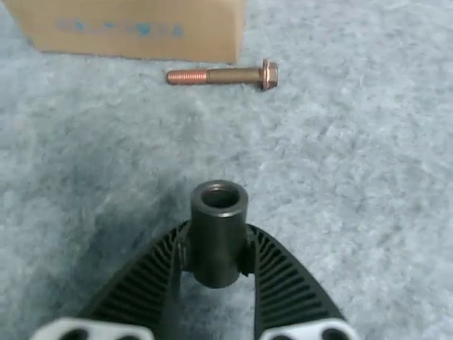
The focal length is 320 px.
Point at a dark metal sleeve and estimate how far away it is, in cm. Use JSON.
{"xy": [220, 220], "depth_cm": 10.5}
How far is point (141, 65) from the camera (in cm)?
23.0
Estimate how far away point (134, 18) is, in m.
0.202
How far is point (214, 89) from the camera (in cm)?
21.7
